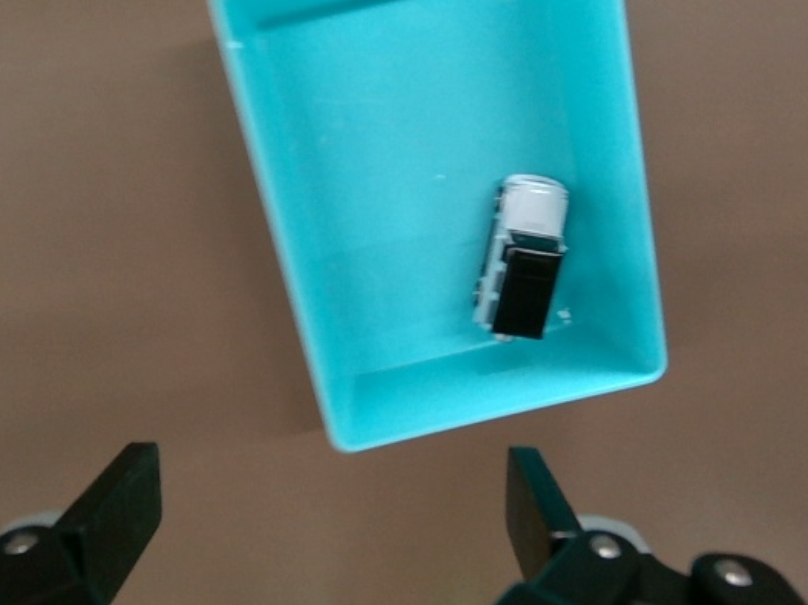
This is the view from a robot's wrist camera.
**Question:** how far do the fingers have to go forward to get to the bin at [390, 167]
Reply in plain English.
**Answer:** I'd say 33.1 centimeters.

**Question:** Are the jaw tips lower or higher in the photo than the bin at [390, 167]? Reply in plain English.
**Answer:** The jaw tips are lower in the photo.

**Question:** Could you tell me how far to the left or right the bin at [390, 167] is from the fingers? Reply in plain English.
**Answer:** Looks like 2.4 centimeters right.

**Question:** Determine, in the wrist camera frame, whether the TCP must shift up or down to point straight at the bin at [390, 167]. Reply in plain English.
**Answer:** Needs to go up.

